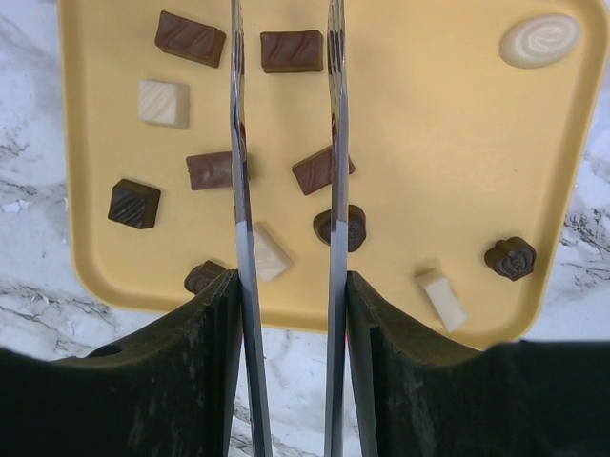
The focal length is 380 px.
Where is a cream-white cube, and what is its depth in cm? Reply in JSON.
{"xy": [164, 102], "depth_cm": 21.7}
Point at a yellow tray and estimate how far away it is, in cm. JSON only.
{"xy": [467, 142], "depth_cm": 22.6}
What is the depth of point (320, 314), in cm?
25.8
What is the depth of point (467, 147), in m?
0.227
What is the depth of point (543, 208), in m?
0.231
